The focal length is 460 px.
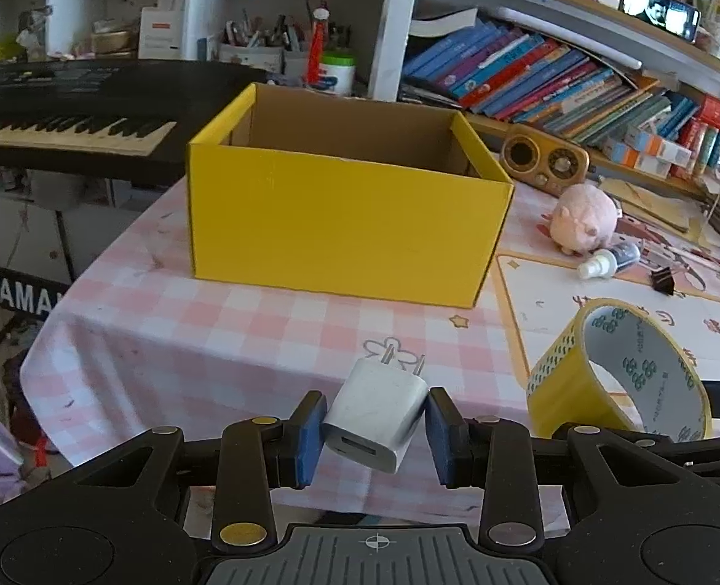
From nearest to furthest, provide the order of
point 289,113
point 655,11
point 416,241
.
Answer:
point 416,241
point 289,113
point 655,11

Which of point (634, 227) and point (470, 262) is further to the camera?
point (634, 227)

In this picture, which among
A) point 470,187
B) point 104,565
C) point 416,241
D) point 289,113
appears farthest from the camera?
point 289,113

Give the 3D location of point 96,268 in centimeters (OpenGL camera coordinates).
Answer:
(-23.0, 2.0, -35.5)

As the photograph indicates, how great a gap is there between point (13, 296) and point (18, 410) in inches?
10.96

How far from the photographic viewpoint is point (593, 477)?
0.231ft

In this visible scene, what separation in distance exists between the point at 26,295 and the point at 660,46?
4.880 feet

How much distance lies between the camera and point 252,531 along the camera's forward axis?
0.062 metres

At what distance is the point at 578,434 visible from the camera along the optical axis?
89 millimetres

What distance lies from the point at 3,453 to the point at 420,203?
3.015ft

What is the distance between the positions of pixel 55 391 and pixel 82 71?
2.293 feet

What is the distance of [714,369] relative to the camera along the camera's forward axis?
36.8 cm

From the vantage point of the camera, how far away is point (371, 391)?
141mm

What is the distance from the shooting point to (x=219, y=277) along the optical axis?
365 millimetres

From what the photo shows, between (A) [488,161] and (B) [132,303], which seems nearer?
(B) [132,303]

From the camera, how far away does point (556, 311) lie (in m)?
0.408

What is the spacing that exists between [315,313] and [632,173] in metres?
0.760

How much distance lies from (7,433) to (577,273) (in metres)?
1.088

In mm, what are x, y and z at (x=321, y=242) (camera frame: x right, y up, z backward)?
(-29, 38, -346)

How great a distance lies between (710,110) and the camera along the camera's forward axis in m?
0.736

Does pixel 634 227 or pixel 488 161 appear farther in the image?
pixel 634 227

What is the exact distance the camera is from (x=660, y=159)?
2.489 ft

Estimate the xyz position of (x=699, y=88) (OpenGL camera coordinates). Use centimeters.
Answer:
(82.8, 50.4, -81.8)
